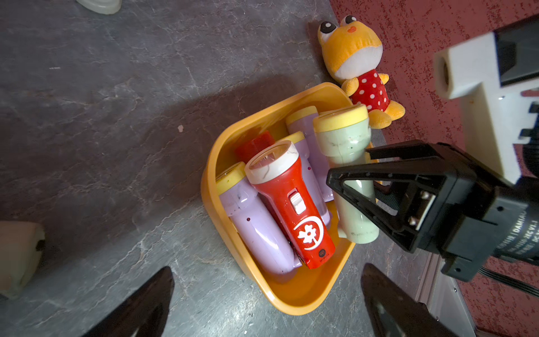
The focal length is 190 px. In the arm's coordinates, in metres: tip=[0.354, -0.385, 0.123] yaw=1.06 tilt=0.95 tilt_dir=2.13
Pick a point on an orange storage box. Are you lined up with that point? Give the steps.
Orange storage box: at (307, 284)
Spot straight below the gripper: (203, 255)
Offset right in the picture ≈ 0.088 m
Offset up in the picture ≈ -0.025 m
Picture right, in the arm's axes = (cos(yaw), sin(yaw)) = (cos(1.06), sin(1.06)) = (0.489, 0.872)
Picture up, in the arm's axes = (-sin(yaw), cos(yaw)) = (-0.872, 0.489)
Move = offset right * picture right + offset up * picture up = 0.088 * (0.489, 0.872) + (-0.025) * (-0.872, 0.489) = (0.065, 0.065) m
Goal = tip + move = (0.354, -0.385) + (0.065, 0.065) = (0.419, -0.320) m
Distance to move = sqrt(0.065^2 + 0.065^2) = 0.092 m
Lined up (within 0.02 m)? 0.092 >= 0.02, so no
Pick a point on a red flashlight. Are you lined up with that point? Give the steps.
Red flashlight: at (274, 167)
Spot straight below the gripper: (203, 255)
Offset right in the picture ≈ 0.022 m
Offset up in the picture ≈ 0.064 m
Picture right, in the arm's axes = (cos(yaw), sin(yaw)) = (cos(1.06), sin(1.06)) = (0.489, 0.872)
Picture up, in the arm's axes = (-sin(yaw), cos(yaw)) = (-0.872, 0.489)
Move = offset right * picture right + offset up * picture up = 0.022 * (0.489, 0.872) + 0.064 * (-0.872, 0.489) = (-0.045, 0.050) m
Goal = tip + move = (0.354, -0.385) + (-0.045, 0.050) = (0.309, -0.335) m
Distance to move = sqrt((-0.045)^2 + 0.050^2) = 0.067 m
Lined up (within 0.02 m)? 0.067 >= 0.02, so no
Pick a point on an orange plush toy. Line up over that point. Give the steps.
Orange plush toy: at (351, 43)
Spot straight below the gripper: (203, 255)
Offset right in the picture ≈ 0.192 m
Offset up in the picture ≈ 0.302 m
Picture right, in the arm's axes = (cos(yaw), sin(yaw)) = (cos(1.06), sin(1.06)) = (0.489, 0.872)
Picture up, in the arm's axes = (-sin(yaw), cos(yaw)) = (-0.872, 0.489)
Move = offset right * picture right + offset up * picture up = 0.192 * (0.489, 0.872) + 0.302 * (-0.872, 0.489) = (-0.169, 0.315) m
Goal = tip + move = (0.354, -0.385) + (-0.169, 0.315) = (0.185, -0.070) m
Distance to move = sqrt((-0.169)^2 + 0.315^2) = 0.357 m
Lined up before the move (within 0.02 m)? 0.357 >= 0.02, so no
